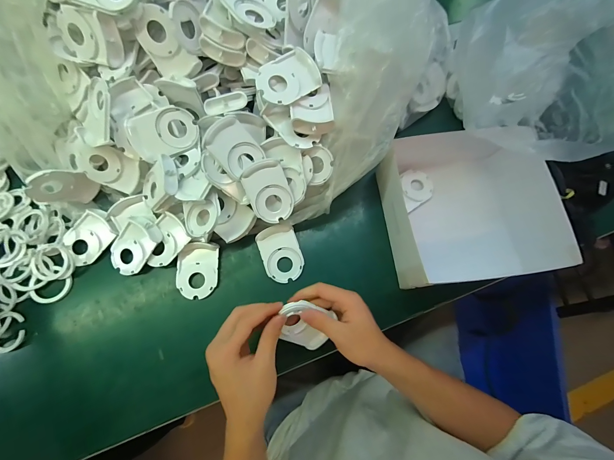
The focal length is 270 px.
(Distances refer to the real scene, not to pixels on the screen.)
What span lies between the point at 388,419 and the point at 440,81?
1.810 feet

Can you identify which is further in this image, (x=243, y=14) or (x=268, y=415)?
(x=268, y=415)

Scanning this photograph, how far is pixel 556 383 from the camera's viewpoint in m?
0.888

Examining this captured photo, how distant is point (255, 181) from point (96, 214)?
25.0cm

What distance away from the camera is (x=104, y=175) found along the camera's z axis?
1.311 feet

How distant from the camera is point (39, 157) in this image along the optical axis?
1.294ft

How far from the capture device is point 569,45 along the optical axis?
293 mm

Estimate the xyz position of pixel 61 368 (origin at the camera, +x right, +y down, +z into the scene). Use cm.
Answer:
(-32.2, 18.3, 36.6)

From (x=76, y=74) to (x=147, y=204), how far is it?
198 millimetres

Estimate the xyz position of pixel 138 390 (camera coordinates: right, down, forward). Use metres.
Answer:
(-0.217, 0.208, 0.357)

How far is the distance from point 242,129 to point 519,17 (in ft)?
1.127

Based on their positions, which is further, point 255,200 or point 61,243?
point 61,243

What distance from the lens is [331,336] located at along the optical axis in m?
0.309

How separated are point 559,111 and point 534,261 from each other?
22.0 cm

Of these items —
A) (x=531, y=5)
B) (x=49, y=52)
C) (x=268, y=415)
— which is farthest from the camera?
(x=268, y=415)

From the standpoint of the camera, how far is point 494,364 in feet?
2.988

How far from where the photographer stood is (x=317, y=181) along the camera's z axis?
38.6 centimetres

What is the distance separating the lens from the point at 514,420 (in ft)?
1.062

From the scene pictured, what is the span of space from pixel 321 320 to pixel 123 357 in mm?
271

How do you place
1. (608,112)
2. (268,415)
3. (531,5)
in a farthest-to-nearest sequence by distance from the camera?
(268,415) → (608,112) → (531,5)

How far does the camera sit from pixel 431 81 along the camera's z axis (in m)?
0.464

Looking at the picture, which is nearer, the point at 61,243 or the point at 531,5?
the point at 531,5

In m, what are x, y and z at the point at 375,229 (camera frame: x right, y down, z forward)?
(0.111, -0.002, 0.431)
